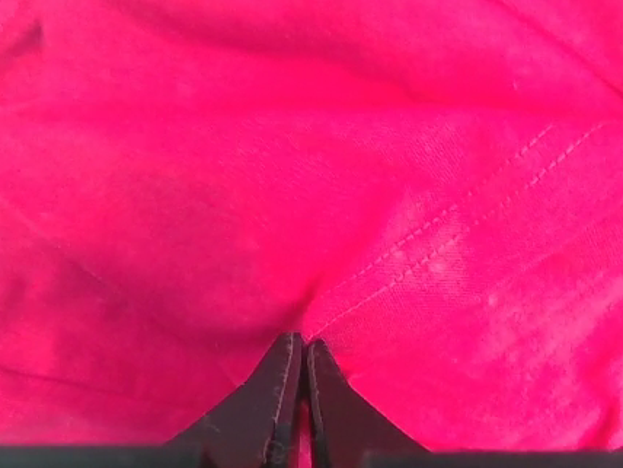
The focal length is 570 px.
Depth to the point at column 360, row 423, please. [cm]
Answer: 8.7 cm.
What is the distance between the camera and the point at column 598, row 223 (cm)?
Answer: 13.4 cm.
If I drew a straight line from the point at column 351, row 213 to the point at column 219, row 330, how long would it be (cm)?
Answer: 4.4 cm.
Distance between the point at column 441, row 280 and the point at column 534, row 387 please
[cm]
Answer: 4.0 cm.
